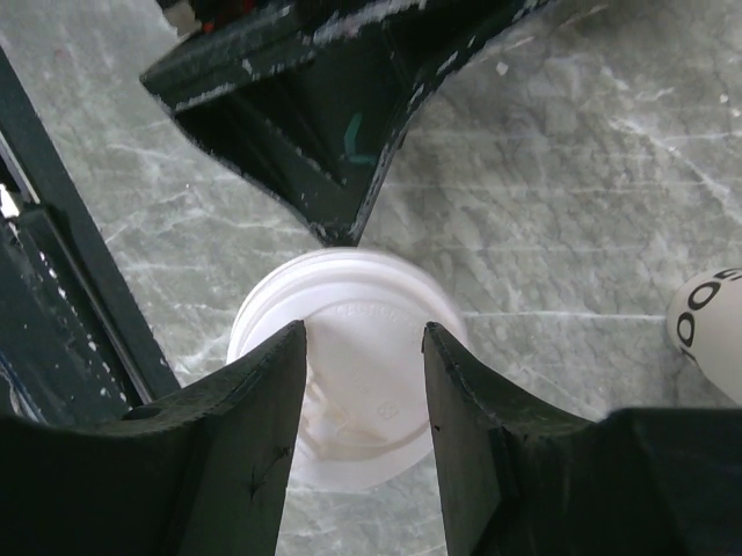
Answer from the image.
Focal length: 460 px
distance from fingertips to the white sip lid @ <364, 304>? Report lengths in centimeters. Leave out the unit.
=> 0.9
